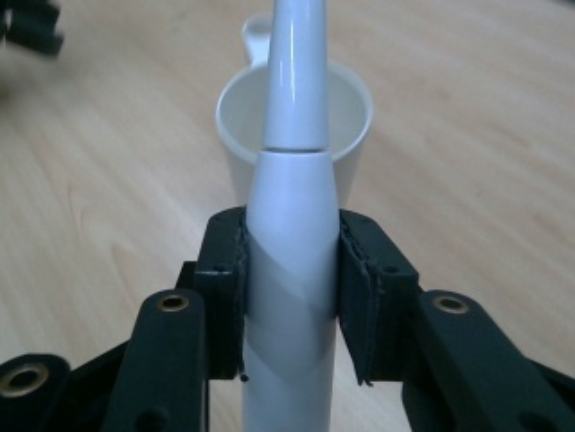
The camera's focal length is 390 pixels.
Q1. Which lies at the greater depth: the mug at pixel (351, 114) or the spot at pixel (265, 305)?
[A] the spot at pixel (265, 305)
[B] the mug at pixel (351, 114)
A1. B

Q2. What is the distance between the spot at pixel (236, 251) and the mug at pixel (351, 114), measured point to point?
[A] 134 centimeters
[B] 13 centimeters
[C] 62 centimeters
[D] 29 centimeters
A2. B

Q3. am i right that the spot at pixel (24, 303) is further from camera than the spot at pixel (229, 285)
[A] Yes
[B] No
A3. A

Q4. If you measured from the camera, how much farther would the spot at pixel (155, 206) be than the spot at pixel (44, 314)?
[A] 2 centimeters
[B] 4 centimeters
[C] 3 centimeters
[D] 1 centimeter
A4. B

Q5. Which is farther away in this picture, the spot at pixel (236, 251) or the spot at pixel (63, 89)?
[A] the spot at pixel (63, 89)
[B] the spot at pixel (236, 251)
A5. A

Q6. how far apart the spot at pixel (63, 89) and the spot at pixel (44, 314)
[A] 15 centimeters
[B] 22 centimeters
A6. B

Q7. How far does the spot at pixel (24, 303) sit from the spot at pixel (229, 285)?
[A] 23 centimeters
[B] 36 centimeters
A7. A

